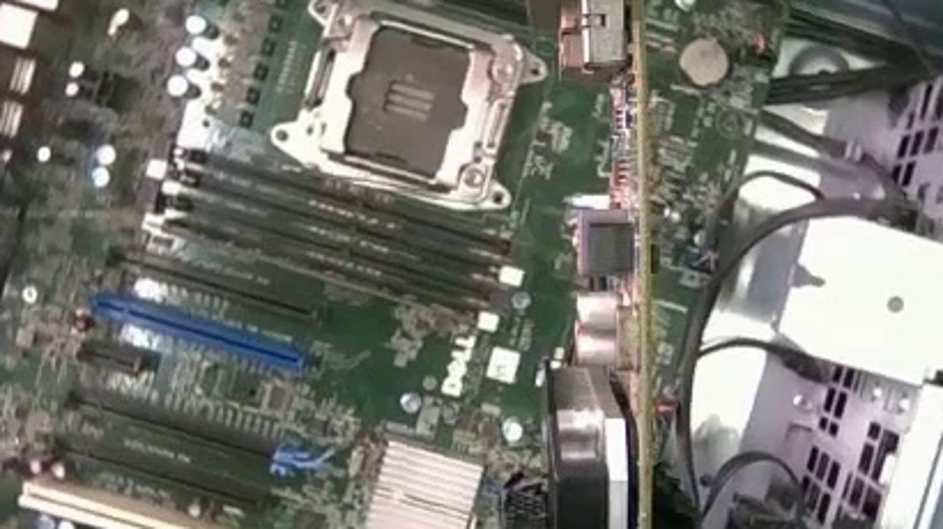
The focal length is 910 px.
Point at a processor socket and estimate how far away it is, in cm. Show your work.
Position in the image: (408, 97)
Edges: (310, 73), (505, 129)
Size in the image = √((505 - 310)² + (129 - 73)²) = 203 px
Actual size ≈ 8.4 cm
Distance from the camera = focal length · actual size / size in the image = 910 · 8.4 / 203 = 37.7 cm
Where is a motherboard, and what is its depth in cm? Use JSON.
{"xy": [307, 157], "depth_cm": 37.7}
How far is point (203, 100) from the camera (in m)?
0.377
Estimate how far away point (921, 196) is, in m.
0.355
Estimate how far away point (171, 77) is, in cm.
37.7
